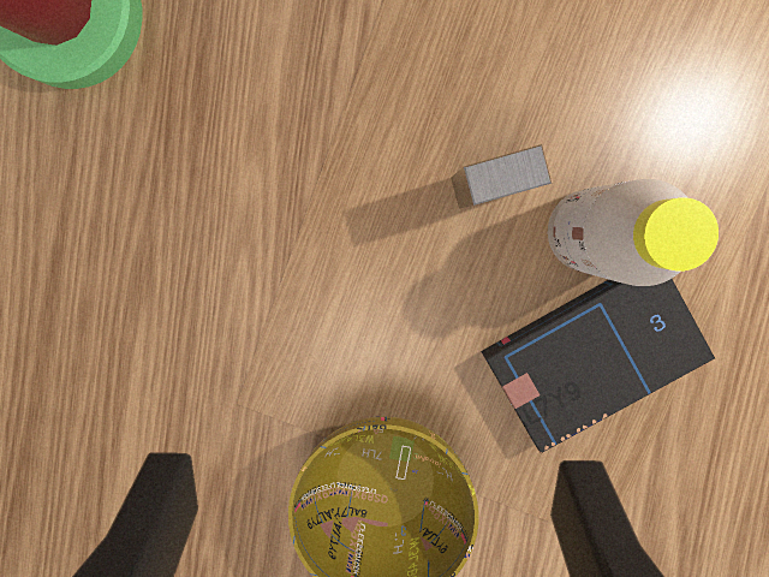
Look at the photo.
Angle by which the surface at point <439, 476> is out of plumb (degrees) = 42 degrees
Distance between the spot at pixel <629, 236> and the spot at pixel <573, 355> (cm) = 11.0 centimeters
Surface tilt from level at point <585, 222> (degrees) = 90 degrees
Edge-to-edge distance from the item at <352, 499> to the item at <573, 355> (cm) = 4.3 centimeters
